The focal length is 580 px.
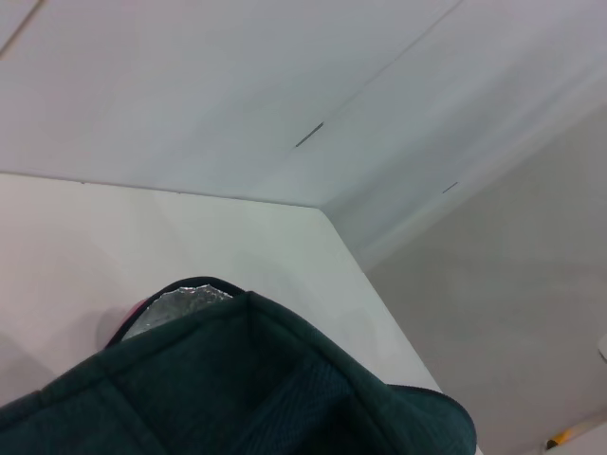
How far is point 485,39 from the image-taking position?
0.68 metres

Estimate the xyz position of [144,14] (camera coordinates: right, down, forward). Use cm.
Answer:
(-9.9, -13.9, 37.6)

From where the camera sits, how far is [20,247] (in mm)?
415

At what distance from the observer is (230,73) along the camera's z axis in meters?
0.48

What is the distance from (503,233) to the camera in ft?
4.80

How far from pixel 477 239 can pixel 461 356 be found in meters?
0.32

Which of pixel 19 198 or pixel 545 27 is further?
pixel 545 27

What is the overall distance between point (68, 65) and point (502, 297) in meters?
1.32

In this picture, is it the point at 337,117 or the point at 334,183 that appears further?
the point at 334,183

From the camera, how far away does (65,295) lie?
42.1cm

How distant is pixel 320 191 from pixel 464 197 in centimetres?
69.3

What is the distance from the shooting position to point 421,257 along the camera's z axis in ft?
5.05

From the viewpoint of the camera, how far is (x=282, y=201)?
2.701 feet

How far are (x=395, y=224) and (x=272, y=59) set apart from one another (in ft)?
2.82

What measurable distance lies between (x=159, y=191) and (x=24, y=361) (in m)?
0.27

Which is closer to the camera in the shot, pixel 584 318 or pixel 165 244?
pixel 165 244

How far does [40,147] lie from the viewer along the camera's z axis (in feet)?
1.44

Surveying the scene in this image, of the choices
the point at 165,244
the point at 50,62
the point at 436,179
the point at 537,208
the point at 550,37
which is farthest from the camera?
the point at 537,208

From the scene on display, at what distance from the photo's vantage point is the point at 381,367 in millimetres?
776

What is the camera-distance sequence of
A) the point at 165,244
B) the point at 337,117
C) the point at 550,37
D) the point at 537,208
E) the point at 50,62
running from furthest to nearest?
1. the point at 537,208
2. the point at 550,37
3. the point at 337,117
4. the point at 165,244
5. the point at 50,62

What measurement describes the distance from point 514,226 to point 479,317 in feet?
0.83

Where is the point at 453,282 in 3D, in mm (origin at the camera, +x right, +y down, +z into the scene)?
(407, 138, 1516)

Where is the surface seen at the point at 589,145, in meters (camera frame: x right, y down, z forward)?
(0.685, -0.200, 1.373)
